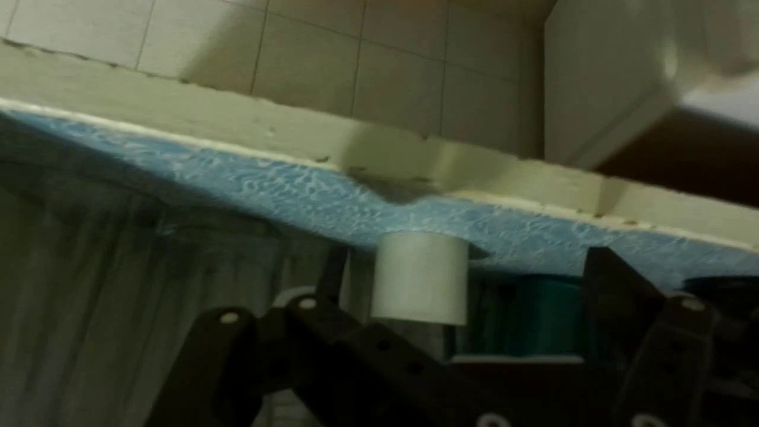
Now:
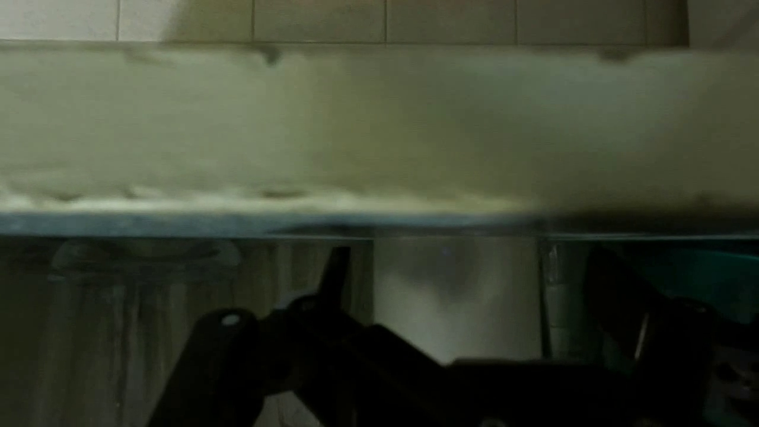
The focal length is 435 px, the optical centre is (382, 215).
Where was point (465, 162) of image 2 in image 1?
[474, 180]
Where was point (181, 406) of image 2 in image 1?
on the gripper
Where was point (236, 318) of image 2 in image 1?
on the gripper
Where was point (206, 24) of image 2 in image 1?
[215, 79]
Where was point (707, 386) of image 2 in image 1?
on the gripper
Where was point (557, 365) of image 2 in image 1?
on the gripper
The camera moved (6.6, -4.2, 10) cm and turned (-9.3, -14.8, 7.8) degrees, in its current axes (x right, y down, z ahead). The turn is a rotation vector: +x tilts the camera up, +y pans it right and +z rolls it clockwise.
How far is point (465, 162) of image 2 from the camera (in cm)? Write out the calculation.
Same point in image 1: (474, 180)
Lens distortion: small
Corrected for the turn = (474, 180) rotated by (9.3, 14.8, -7.8) degrees = (594, 78)
Disparity in x = 594 - 465 = 129 px
Pixels from centre = 594 - 382 = 212 px
Depth = (focal length · move right - pixels from centre · move ahead) / disparity = (435 · 6.6 - 212 · 10) / 129 = (2871 - 2120) / 129 = 751 / 129 = 5.8 cm
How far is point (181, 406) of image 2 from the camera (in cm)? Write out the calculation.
Same point in image 1: it moves with the camera, so can't triangulate
Depth ≈ 8.0 cm
